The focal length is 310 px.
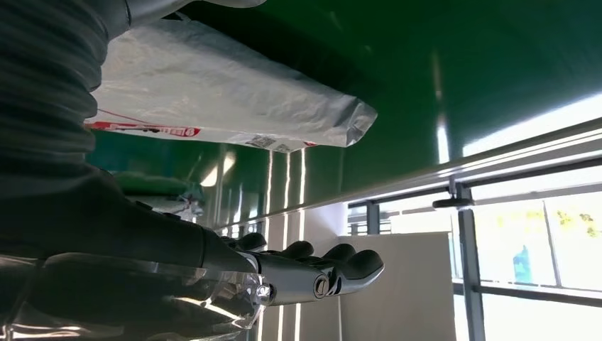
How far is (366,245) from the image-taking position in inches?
156.64

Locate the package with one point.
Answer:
[214, 93]
